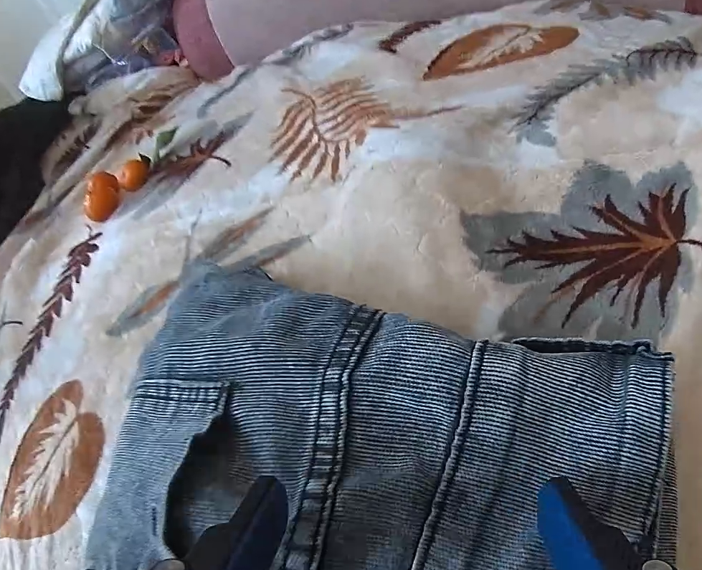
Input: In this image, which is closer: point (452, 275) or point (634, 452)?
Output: Point (634, 452).
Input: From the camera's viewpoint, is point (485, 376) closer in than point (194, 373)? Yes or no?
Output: Yes.
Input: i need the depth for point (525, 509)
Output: 108 millimetres.
